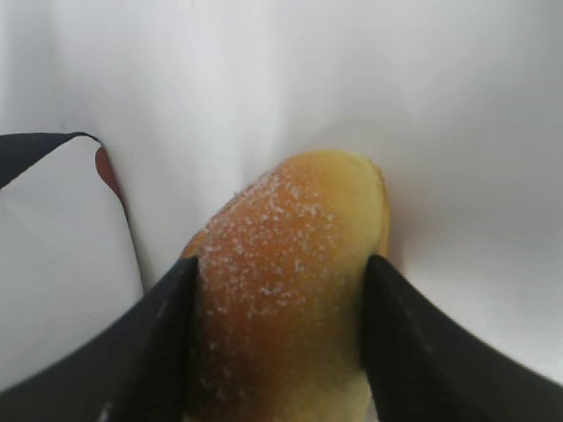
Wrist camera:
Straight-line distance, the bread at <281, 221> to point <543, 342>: 74 millimetres.
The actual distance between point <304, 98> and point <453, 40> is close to 48 millimetres.
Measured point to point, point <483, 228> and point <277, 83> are 80 millimetres apart.
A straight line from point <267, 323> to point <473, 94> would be 78 millimetres long.
